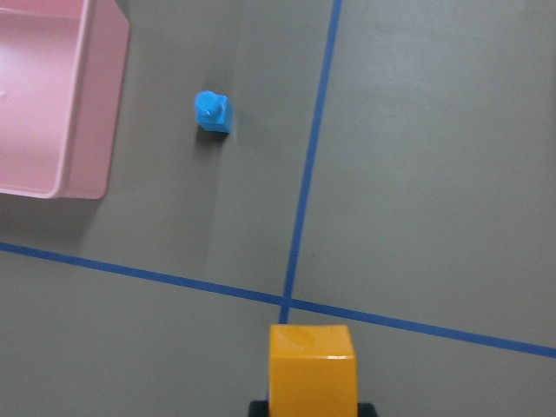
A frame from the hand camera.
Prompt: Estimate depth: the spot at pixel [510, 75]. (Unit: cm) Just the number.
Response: 44.8

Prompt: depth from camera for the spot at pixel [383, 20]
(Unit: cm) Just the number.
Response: 46.7

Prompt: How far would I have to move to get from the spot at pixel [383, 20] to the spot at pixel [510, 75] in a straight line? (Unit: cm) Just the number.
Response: 15.5

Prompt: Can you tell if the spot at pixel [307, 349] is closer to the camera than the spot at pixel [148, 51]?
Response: yes

